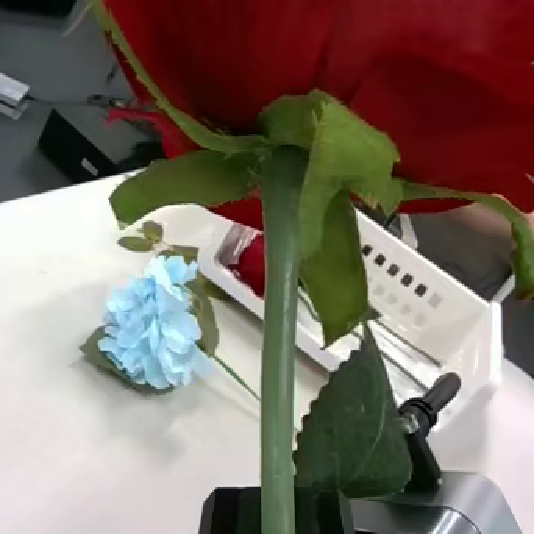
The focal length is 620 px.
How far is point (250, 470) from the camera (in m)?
0.538
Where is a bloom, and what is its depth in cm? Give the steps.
Pixel: (152, 330)
Edge pixels: (142, 273), (159, 387)
Size in pixels = √((159 - 142)² + (387 - 273)²) = 115 px
Actual size ≈ 10.5 cm
Depth = focal length × actual size / size in pixels = 620 × 10.5 / 115 = 56.6 cm
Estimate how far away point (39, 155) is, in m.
2.333
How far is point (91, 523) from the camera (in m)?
0.421
